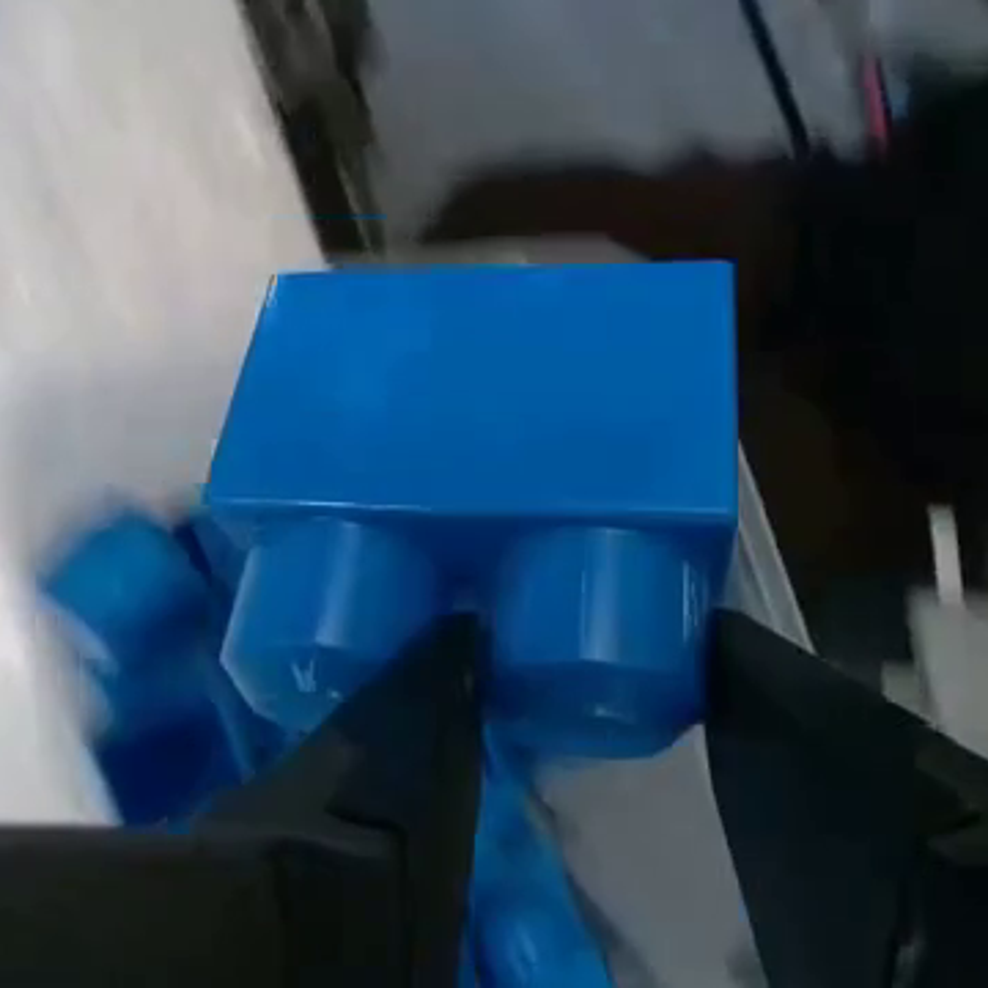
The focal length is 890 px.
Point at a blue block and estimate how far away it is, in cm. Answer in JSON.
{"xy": [478, 456], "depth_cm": 10.4}
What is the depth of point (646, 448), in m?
0.10
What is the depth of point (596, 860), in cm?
31.0
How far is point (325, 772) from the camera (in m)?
0.07
